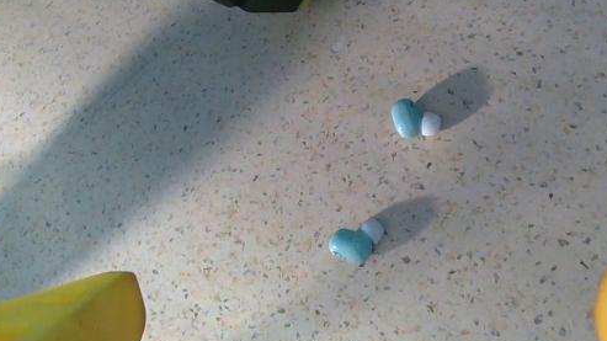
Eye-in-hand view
Is the earbuds at (406, 117) beyond where the jaws end up after a 3 inches advance along their pointing direction?
Yes

Does the extended centerline of the gripper come within 0.82 inches of the earbuds at (406, 117)?
No

